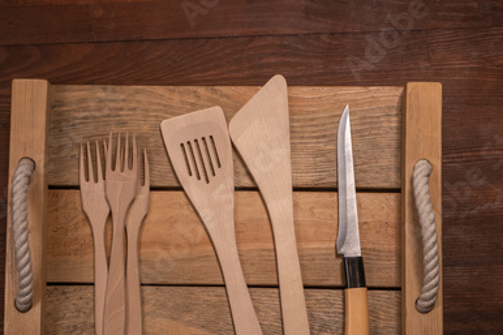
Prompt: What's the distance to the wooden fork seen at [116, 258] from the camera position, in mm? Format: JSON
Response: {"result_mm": 660}

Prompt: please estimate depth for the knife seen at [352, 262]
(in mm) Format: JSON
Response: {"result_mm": 649}

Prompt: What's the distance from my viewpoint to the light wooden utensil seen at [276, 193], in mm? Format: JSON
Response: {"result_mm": 665}

